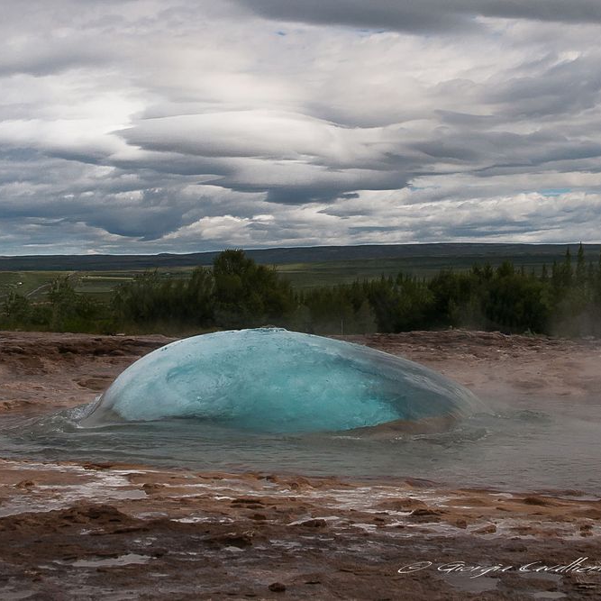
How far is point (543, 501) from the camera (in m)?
5.008
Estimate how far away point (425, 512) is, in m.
4.410
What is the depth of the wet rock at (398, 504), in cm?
468.2
